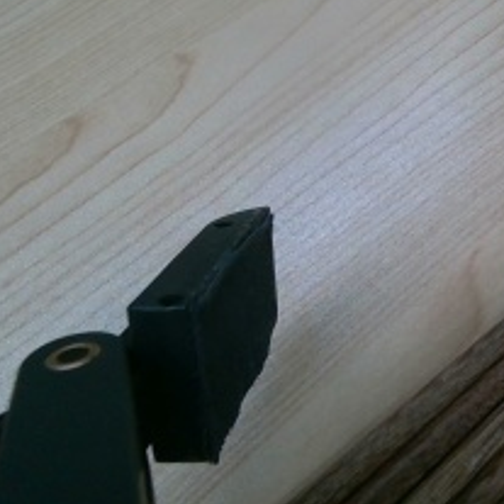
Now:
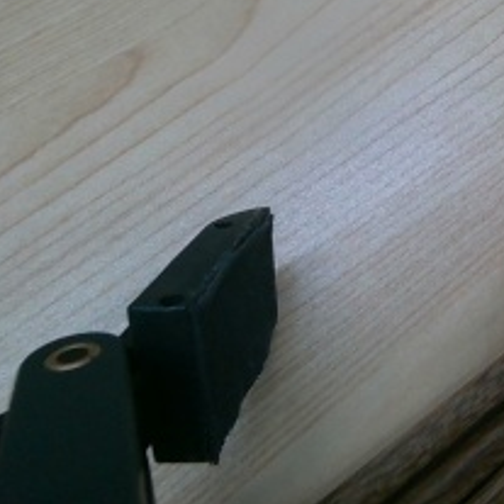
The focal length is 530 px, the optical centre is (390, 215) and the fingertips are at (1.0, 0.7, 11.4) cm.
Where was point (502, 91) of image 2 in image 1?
[416, 143]
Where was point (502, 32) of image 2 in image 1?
[417, 87]
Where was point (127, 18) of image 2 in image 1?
[66, 87]
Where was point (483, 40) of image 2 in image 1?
[399, 95]
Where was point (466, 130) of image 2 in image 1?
[382, 180]
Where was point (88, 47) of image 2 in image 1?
[30, 116]
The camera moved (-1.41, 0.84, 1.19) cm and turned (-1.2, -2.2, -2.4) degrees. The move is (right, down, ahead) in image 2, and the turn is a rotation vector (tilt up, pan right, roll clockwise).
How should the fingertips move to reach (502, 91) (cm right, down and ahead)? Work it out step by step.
Match in image 1: (416, 143)
Lens distortion: small
Without the rotation = (416, 143) rotated by (1.2, 2.2, 2.4) degrees = (440, 133)
Shift in x = 440 − 502 = -62 px
Pixels from centre = 440 − 390 = 50 px
Depth = (focal length × move right − pixels from centre × move ahead) / shift = (530 × (-1.41) − 50 × 1.19) / (-62) = (-747.3 − 59.5) / (-62) = -806.8 / (-62) = 13.0 cm
Right of the camera = (x − centre x) × depth / focal length = (502 − 390) × 13.0 / 530 = 2.7 cm
Down from the camera = (y − centre y) × depth / focal length = (91 − 215) × 13.0 / 530 = -3.0 cm
From the fingertips = (right, down, depth) − fingertips = (2.7, -3.0, 13.0) − (1.0, 0.7, 11.4) = (1.7, -3.7, 1.6) cm
Between the fingers? no
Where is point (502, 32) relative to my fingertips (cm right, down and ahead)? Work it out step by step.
Match in image 1: (417, 87)
Lens distortion: small
Without the rotation = (417, 87) rotated by (1.2, 2.2, 2.4) degrees = (443, 76)
Shift in x = 443 − 502 = -59 px
Pixels from centre = 443 − 390 = 53 px
Depth = (focal length × move right − pixels from centre × move ahead) / shift = (530 × (-1.41) − 53 × 1.19) / (-59) = (-747.3 − 63.07) / (-59) = -810.37 / (-59) = 13.7 cm
Right of the camera = (x − centre x) × depth / focal length = (502 − 390) × 13.7 / 530 = 2.9 cm
Down from the camera = (y − centre y) × depth / focal length = (32 − 215) × 13.7 / 530 = -4.7 cm
From the fingertips = (right, down, depth) − fingertips = (2.9, -4.7, 13.7) − (1.0, 0.7, 11.4) = (1.9, -5.4, 2.3) cm
Between the fingers? no
